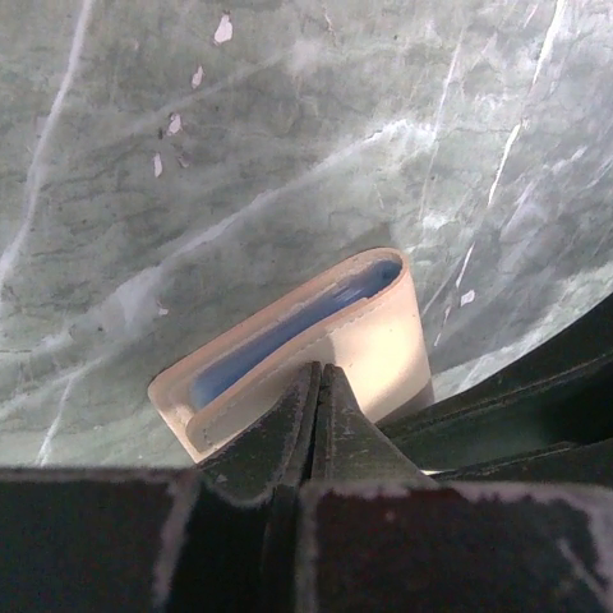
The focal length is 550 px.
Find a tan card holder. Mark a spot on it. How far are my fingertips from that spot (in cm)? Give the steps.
Where the fingertips would meet: at (323, 374), depth ≈ 14.9 cm
Tan card holder: at (345, 322), depth ≈ 14.7 cm
Forward = object depth - fingertip depth = 14.7 - 14.9 = -0.2 cm
Right of the fingertips ≈ 0.6 cm
Down from the fingertips ≈ -1.4 cm
Straight-line distance = √(forward² + right² + down²) = √((-0.2)² + 0.6² + (-1.4)²) = 1.5 cm
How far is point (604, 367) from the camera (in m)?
0.152
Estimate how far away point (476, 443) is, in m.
0.170
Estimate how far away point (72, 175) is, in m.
0.106
